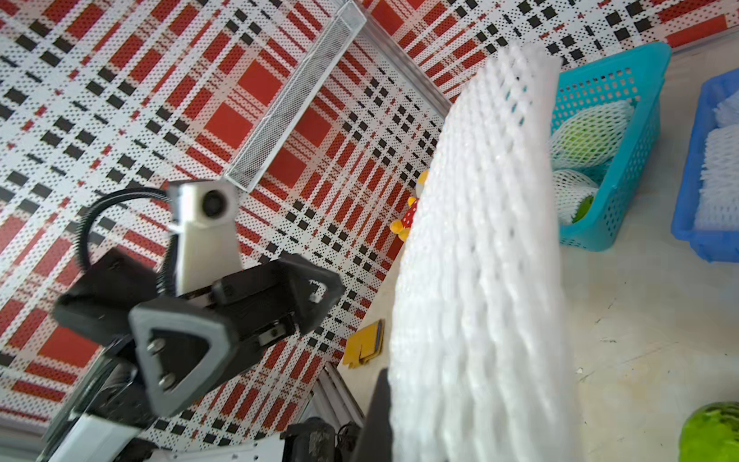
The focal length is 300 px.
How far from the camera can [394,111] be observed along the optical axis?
2.722ft

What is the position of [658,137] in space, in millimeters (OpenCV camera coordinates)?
(396, -119, 383)

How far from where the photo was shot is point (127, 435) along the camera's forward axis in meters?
0.33

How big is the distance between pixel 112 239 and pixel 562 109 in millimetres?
844

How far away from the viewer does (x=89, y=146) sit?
584mm

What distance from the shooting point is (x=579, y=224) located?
30.6 cm

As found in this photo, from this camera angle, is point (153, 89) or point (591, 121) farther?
point (153, 89)

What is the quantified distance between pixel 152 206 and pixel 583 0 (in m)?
0.86

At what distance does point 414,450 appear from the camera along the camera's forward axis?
0.06 metres

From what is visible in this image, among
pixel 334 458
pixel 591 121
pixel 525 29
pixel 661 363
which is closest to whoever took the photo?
pixel 661 363

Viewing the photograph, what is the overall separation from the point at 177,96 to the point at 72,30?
6.80 inches

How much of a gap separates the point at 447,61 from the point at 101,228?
0.81 m

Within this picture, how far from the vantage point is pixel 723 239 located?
0.792ft

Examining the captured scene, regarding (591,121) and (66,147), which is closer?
(591,121)

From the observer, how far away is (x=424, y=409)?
6.7 centimetres

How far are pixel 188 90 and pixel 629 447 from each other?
0.84 meters

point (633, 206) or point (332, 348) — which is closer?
point (633, 206)

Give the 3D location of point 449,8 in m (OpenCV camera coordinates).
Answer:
(0.171, -0.440, 0.612)

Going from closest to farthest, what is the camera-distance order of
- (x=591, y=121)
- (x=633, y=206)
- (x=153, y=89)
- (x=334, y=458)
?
1. (x=633, y=206)
2. (x=591, y=121)
3. (x=334, y=458)
4. (x=153, y=89)

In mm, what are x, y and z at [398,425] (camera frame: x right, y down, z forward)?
(7, 41, 70)

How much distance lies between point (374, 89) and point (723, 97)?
0.66 meters

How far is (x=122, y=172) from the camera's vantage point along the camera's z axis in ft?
1.99

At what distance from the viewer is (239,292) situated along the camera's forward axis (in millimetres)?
247
